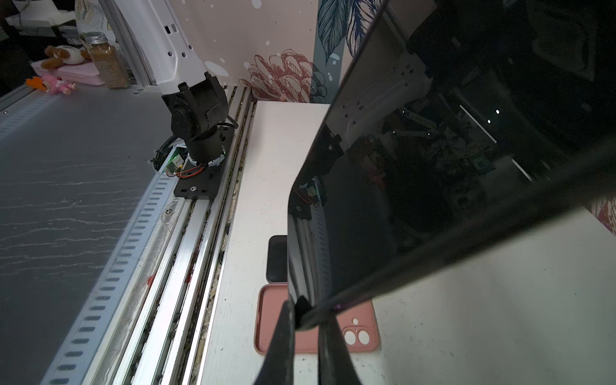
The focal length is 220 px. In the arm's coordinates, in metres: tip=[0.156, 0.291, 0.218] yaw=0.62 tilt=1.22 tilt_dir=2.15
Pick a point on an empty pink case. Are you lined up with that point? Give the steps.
Empty pink case: pixel (356, 329)
Going straight down, the gripper lands at: (304, 312)
Error right in the picture ≈ 0.086 m
Error up in the picture ≈ 0.038 m, after correcting for the viewing angle (in raw pixels, the point is below the landing spot)
Picture right, in the arm's axes = (cos(yaw), sin(yaw)) = (cos(0.62), sin(0.62)) = (0.814, 0.581)
Picture up, in the arm's axes = (-sin(yaw), cos(yaw)) = (-0.581, 0.814)
Move = error right × picture right + error up × picture up = 0.086 × (0.814, 0.581) + 0.038 × (-0.581, 0.814) = (0.048, 0.081) m
Goal = tip + move = (0.156, 0.291) + (0.048, 0.081) = (0.204, 0.372) m
Length of the move = √(0.048² + 0.081²) = 0.094 m
Lined up (within 0.02 m)? 0.094 ≥ 0.02, so no
